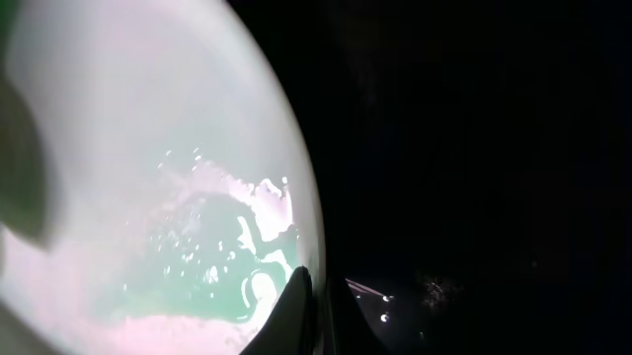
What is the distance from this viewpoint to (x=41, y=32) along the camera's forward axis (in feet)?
0.374

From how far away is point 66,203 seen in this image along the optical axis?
129mm

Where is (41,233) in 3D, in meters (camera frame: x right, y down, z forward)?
(-0.117, 0.025, 0.136)

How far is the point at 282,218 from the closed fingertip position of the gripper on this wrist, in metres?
0.025

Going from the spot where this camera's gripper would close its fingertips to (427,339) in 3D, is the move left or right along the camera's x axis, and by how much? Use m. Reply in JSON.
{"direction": "right", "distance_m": 0.037}

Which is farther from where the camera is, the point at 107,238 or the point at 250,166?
the point at 107,238

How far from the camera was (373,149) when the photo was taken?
9.4 centimetres

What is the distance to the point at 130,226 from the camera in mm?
122

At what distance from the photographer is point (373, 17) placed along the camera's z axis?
0.090 meters

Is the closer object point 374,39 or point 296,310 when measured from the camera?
point 296,310

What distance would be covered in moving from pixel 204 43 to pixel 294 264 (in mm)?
75

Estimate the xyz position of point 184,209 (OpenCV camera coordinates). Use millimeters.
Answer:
(-46, 12, 113)

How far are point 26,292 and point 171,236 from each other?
0.300 ft

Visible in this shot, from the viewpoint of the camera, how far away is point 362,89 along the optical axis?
3.57 inches

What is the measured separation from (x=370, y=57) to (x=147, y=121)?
0.078 meters

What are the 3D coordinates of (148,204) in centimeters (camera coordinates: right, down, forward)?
(-6.1, 1.0, 11.7)

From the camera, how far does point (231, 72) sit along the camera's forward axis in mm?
98

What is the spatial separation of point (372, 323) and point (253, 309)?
0.136 feet

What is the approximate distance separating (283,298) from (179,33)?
85 mm

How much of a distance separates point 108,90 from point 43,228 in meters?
0.072

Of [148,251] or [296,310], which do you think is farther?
[148,251]

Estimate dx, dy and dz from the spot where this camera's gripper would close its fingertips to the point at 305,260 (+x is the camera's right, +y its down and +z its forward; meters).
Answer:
(-0.002, -0.008, 0.007)

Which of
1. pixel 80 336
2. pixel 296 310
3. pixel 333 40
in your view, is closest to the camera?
pixel 296 310

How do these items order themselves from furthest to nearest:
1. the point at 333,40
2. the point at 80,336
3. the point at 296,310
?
the point at 80,336 → the point at 333,40 → the point at 296,310

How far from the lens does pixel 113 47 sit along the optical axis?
0.354 ft

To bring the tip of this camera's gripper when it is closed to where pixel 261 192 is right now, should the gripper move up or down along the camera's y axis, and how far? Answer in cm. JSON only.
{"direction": "up", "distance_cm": 2.9}

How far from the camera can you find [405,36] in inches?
3.48
